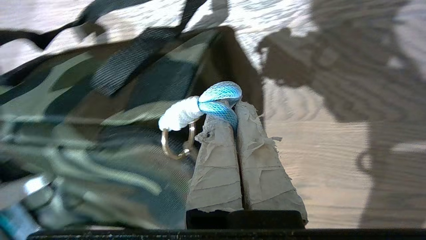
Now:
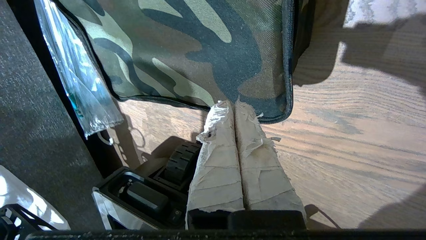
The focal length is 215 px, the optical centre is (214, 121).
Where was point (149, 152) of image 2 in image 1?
out of view
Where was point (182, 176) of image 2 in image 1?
out of view
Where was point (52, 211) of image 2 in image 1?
out of view
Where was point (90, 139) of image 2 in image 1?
out of view
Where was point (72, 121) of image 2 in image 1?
[3, 239]
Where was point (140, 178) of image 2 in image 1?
out of view
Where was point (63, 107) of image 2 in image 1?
out of view
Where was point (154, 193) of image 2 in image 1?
out of view
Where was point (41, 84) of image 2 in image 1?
out of view
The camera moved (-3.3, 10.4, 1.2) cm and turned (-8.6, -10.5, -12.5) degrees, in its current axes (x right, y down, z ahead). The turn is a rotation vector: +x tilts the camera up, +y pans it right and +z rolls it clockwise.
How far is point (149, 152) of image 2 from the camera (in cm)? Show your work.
Match in image 1: out of view, so can't triangulate
Depth by eye: about 77.4 cm
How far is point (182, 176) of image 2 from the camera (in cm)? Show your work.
Match in image 1: out of view, so can't triangulate
Depth by eye: about 48.6 cm
